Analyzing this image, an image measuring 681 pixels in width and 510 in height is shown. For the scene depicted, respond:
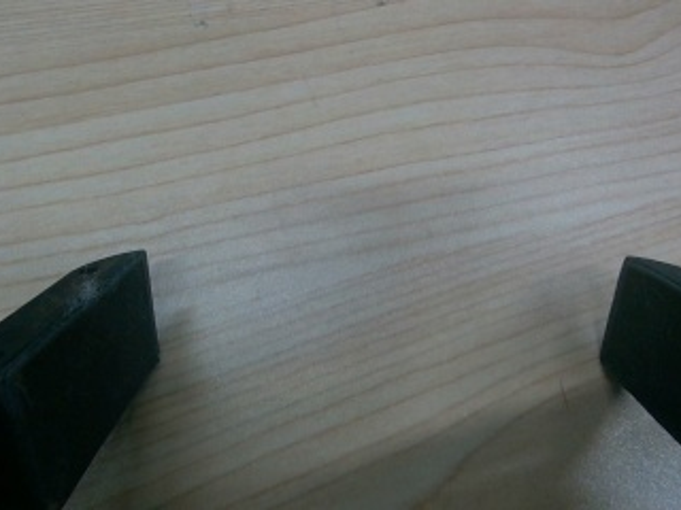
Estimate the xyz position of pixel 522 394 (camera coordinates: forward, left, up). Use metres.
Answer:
(0.099, -0.039, -0.030)

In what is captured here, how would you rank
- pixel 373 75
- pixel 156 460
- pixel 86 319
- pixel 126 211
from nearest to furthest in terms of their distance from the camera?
pixel 86 319, pixel 156 460, pixel 126 211, pixel 373 75

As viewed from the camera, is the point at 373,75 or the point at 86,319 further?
the point at 373,75

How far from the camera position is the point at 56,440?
2.44 inches

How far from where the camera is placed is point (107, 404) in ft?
0.241

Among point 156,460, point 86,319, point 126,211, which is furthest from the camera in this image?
point 126,211

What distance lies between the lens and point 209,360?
0.336 feet

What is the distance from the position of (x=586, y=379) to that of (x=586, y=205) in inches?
1.79

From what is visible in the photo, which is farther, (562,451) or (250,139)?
(250,139)

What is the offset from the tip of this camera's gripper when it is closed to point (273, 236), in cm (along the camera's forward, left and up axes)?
(0.2, 2.5, 1.2)

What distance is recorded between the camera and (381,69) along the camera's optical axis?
14.0 centimetres

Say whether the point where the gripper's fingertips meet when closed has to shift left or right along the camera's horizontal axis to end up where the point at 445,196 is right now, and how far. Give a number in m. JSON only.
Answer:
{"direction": "right", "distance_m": 0.019}

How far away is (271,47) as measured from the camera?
14.3 centimetres

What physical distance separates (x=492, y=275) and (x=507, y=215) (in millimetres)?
18

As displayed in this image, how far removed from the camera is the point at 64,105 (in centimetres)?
13.2

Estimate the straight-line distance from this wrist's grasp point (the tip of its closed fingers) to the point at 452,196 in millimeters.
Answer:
32

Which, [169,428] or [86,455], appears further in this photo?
[169,428]

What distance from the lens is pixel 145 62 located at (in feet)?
0.459

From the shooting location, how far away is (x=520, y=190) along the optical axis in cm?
12.2

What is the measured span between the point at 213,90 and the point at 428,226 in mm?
75

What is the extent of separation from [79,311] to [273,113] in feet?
0.273

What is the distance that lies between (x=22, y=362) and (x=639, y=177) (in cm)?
14.1

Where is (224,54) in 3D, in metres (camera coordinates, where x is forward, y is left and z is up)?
(0.142, 0.036, 0.062)

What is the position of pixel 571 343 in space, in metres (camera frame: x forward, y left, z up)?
(0.104, -0.052, -0.020)

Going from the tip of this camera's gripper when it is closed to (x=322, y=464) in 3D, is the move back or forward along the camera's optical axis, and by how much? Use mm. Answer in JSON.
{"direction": "back", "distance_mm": 20}

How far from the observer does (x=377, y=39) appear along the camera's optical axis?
145 mm

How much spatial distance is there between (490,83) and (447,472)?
4.23 inches
